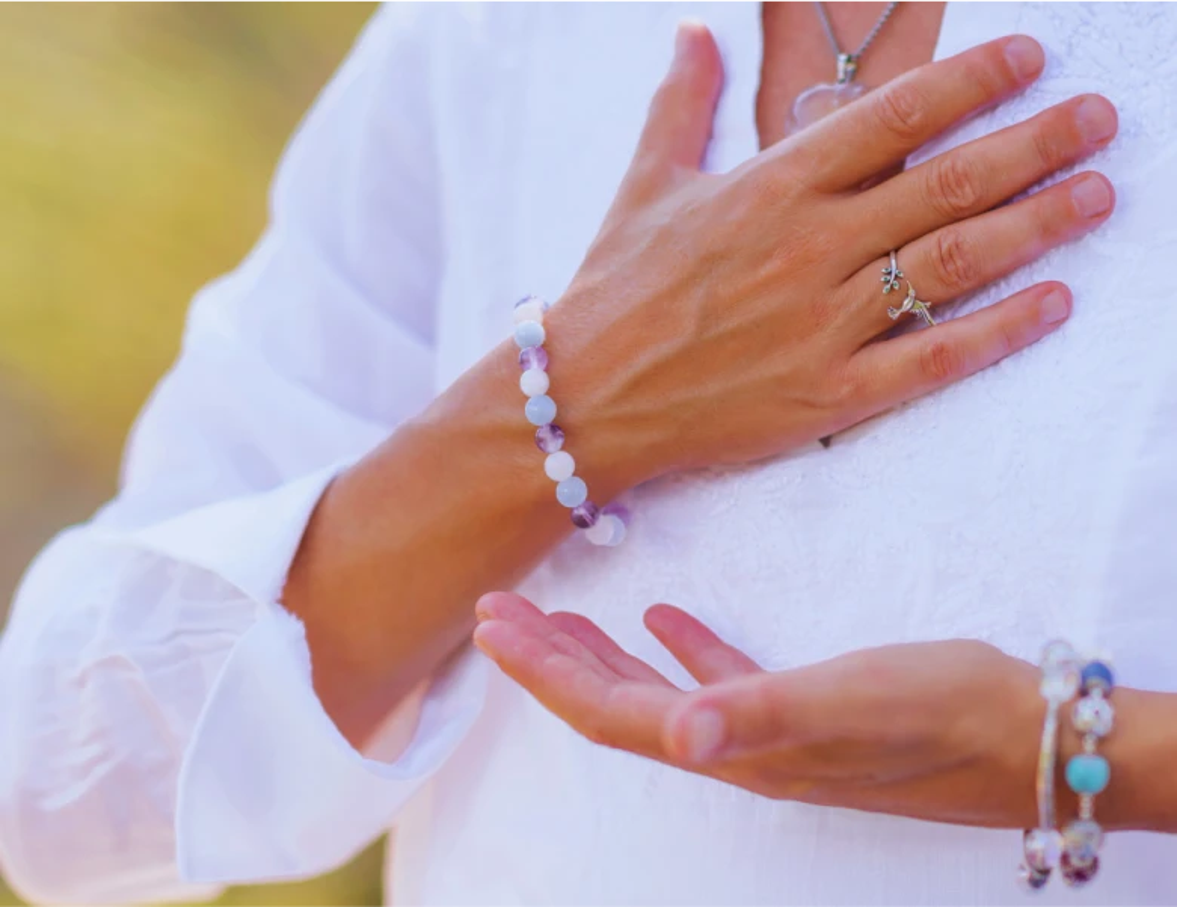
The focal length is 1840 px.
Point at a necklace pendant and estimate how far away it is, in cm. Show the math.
Location: (821, 103)
Opposite edges: (785, 124), (857, 83)
Apparent size = √((857 - 785)² + (124 - 83)²) = 83 px
Real size ≈ 3.0 cm
Distance from the camera = focal length · real size / apparent size = 1840 · 3.0 / 83 = 66.5 cm
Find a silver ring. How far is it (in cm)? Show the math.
Location: (910, 298)
Opposite edges: (886, 266), (928, 326)
Apparent size = √((928 - 886)² + (326 - 266)²) = 73 px
Real size ≈ 2.4 cm
Distance from the camera = focal length · real size / apparent size = 1840 · 2.4 / 73 = 60.5 cm
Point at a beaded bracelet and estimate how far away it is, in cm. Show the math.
Location: (1078, 770)
Opposite edges: (1063, 879), (1078, 655)
Apparent size = √((1078 - 1063)² + (879 - 655)²) = 225 px
Real size ≈ 6.2 cm
Distance from the camera = focal length · real size / apparent size = 1840 · 6.2 / 225 = 50.7 cm
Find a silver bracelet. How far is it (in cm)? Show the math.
Location: (1046, 830)
Opposite edges: (1037, 888), (1061, 640)
Apparent size = √((1061 - 1037)² + (888 - 640)²) = 249 px
Real size ≈ 6.9 cm
Distance from the camera = focal length · real size / apparent size = 1840 · 6.9 / 249 = 51.0 cm
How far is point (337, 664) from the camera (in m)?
0.692
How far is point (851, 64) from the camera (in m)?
0.656
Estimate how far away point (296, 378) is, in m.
0.775
